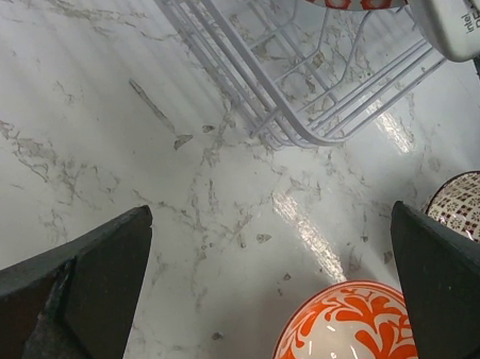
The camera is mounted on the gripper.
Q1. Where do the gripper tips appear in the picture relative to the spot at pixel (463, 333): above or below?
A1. The gripper tips appear above the spot at pixel (463, 333) in the picture.

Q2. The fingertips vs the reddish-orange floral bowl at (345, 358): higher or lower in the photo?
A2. The fingertips are higher in the photo.

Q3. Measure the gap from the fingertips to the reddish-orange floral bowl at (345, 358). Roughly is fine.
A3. It's 19cm.

